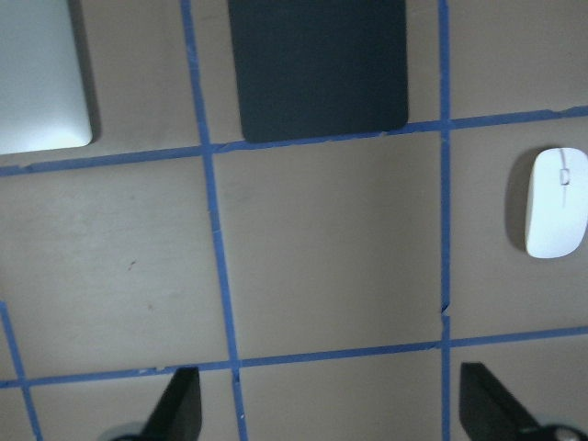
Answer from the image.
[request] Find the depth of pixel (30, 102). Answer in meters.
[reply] Roughly 0.409 m.
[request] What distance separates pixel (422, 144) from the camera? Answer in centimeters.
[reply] Approximately 42.8 cm.
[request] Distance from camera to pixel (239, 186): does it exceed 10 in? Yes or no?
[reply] yes
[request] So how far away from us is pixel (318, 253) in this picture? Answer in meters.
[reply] Close to 0.455 m.
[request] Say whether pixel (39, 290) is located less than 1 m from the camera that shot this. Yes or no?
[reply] yes
